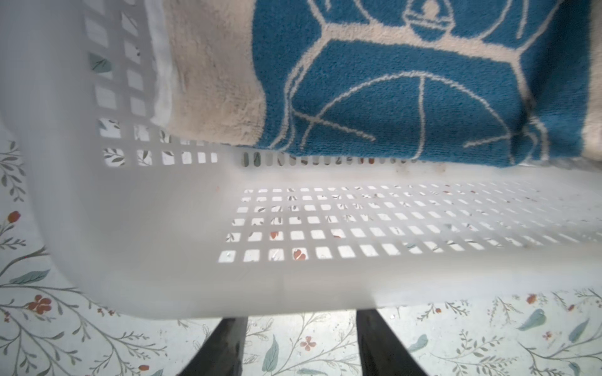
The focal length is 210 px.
**Between pixel <506, 164> and pixel <293, 99>, which is further from where the shot was taken?**
pixel <506, 164>

**In this photo, does pixel <361, 296> lie less than 50 millimeters from the point the shot was taken from?**
No

**Distance of pixel <499, 98> from the lens in mm?**
154

**Find the depth of pixel <302, 163>. Report lengths in mm.**
175

**For this image, determine the depth of pixel <360, 109>. Report lengths in mm.**
144

**Under 70 millimeters from the camera, pixel <287, 176>?**
No

**Could you tell me how far apart pixel <361, 296> and pixel <302, 163> really are in mm?**
114

